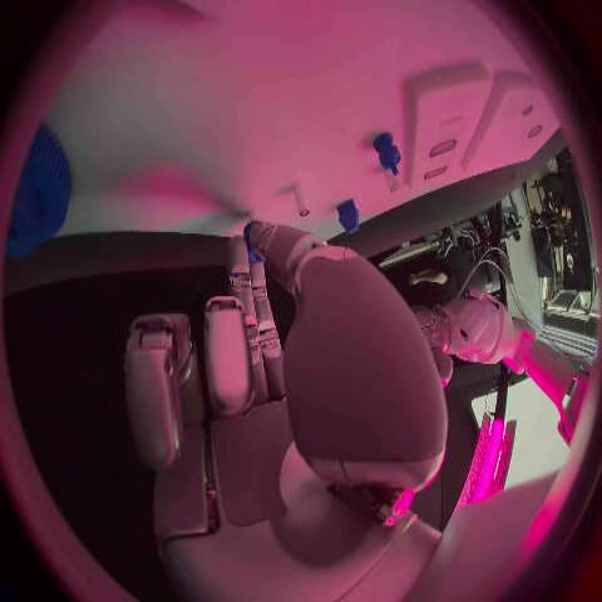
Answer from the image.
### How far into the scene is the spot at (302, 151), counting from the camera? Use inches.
Looking through the camera, the spot at (302, 151) is about 3.3 inches away.

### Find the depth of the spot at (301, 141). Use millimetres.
The spot at (301, 141) appears at a camera distance of 76 millimetres.

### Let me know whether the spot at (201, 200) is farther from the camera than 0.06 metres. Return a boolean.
true

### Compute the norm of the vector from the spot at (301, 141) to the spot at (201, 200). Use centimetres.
The estimated distance from the spot at (201, 200) to the spot at (301, 141) is 6.9 centimetres.

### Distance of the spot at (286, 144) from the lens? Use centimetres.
The spot at (286, 144) lies at roughly 7.6 centimetres from the camera.

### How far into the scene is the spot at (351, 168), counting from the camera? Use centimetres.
The spot at (351, 168) appears at a camera distance of 10.8 centimetres.

